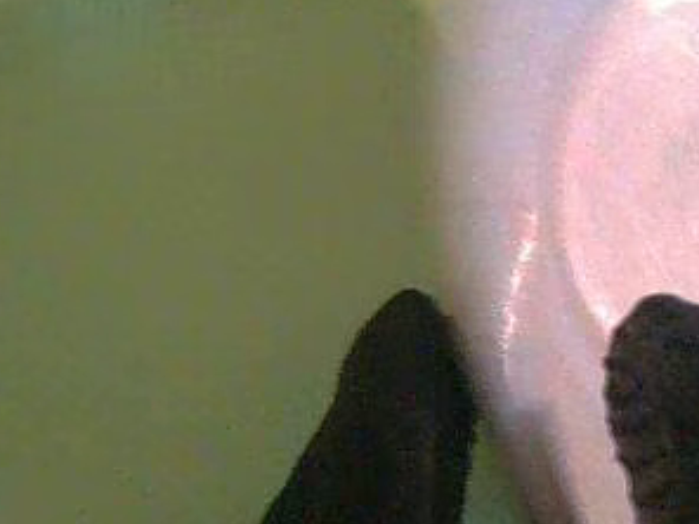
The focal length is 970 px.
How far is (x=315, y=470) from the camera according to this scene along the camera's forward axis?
74mm

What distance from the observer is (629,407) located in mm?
83

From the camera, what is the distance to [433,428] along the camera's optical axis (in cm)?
7.7

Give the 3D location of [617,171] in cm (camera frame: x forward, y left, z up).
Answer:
(13.6, -3.9, 1.3)

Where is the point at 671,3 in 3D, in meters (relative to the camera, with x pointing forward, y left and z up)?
(0.138, -0.048, 0.039)

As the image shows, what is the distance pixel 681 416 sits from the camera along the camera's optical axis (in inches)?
3.03

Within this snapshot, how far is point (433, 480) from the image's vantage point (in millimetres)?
72

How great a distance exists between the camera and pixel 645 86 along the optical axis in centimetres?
13.7

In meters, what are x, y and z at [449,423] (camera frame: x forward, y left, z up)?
(0.080, -0.009, -0.014)

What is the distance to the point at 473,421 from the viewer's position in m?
0.085

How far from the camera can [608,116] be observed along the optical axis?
5.33 inches

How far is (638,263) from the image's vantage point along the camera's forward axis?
0.447 feet
